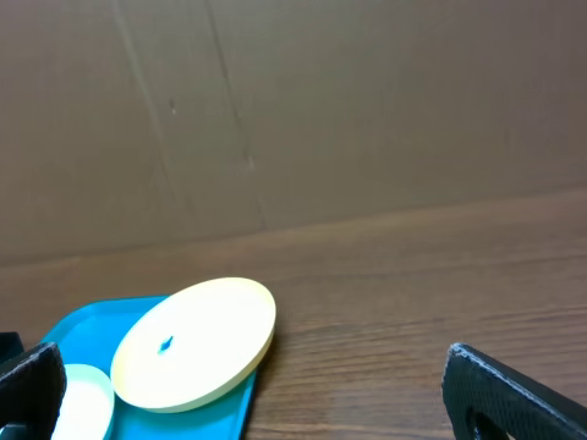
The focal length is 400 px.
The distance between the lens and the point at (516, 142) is 57 centimetres.
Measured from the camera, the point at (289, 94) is 58 centimetres away.
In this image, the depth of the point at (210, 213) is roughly 68 centimetres.
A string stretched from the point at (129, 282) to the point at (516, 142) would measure 60 centimetres.
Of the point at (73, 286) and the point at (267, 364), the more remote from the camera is the point at (73, 286).
